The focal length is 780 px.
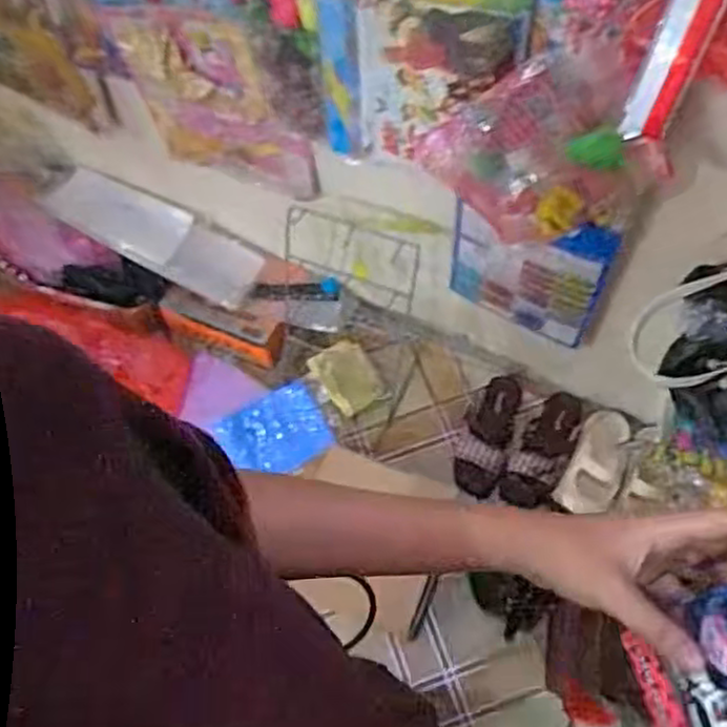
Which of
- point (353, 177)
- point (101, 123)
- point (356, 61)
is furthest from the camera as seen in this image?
point (101, 123)

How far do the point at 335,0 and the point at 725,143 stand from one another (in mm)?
479

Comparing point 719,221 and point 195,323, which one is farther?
point 195,323

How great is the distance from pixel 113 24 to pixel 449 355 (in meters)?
0.883

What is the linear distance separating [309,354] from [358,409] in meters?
0.152

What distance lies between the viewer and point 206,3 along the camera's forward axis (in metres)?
1.102

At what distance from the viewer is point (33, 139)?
5.450 feet

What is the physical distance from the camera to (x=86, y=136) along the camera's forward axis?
1571 mm

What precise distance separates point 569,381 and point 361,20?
91.6 cm

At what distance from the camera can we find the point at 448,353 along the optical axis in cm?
164.8

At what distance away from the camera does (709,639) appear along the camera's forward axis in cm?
40.2

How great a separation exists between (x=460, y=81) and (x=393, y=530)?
0.646 metres

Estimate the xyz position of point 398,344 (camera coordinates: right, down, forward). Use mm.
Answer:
(75, -41, 1652)

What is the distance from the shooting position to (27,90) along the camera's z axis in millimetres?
1533

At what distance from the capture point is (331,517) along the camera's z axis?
1.588 feet

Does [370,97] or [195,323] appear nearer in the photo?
[370,97]

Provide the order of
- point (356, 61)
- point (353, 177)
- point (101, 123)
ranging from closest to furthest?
point (356, 61) < point (353, 177) < point (101, 123)

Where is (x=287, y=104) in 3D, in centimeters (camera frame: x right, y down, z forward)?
(-11.0, -37.5, 112.8)

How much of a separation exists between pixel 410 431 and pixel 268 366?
12.88 inches

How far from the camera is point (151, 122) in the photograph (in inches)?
55.32

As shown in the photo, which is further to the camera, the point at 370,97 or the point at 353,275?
the point at 353,275

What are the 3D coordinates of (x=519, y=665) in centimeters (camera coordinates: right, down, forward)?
(26.7, 51.7, 133.4)

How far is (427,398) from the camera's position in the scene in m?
1.630
